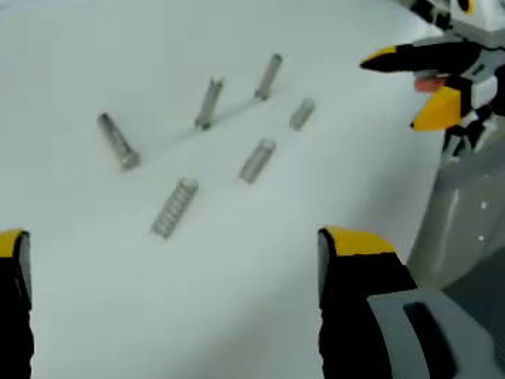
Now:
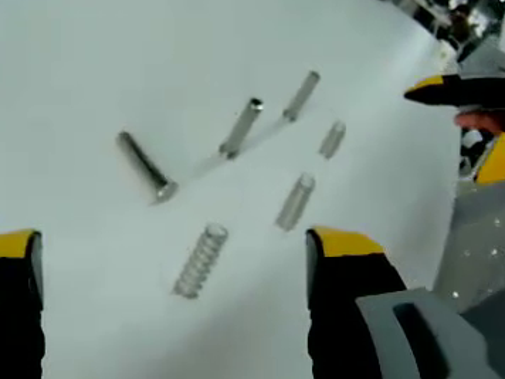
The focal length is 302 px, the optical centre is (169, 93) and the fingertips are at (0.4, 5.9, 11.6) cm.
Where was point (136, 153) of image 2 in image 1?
[112, 131]
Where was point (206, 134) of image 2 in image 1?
[179, 111]
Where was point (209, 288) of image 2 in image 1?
[181, 229]
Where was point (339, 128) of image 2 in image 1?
[309, 104]
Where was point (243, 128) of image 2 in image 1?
[210, 103]
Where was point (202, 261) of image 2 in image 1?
[176, 207]
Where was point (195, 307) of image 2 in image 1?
[169, 244]
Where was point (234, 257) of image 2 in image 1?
[204, 205]
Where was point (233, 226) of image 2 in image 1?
[204, 180]
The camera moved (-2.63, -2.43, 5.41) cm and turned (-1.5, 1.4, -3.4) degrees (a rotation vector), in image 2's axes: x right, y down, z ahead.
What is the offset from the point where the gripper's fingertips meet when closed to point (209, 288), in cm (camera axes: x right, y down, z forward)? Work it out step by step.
Match in image 1: (181, 229)
Lens distortion: too large to triangulate
Depth by eye: about 15.8 cm
Right of the camera: about 2.4 cm
Down from the camera: about 12.1 cm
Offset = (right, down, depth) - fingertips = (2.4, 12.1, 15.8) - (0.4, 5.9, 11.6) = (2.0, 6.2, 4.2) cm
Between the fingers? no
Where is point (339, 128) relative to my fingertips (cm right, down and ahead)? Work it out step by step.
Match in image 1: (309, 104)
Lens distortion: too large to triangulate
Depth by eye: about 28.6 cm
Right of the camera: about 18.2 cm
Down from the camera: about 3.7 cm
Offset = (right, down, depth) - fingertips = (18.2, 3.7, 28.6) - (0.4, 5.9, 11.6) = (17.8, -2.2, 17.0) cm
Between the fingers? no
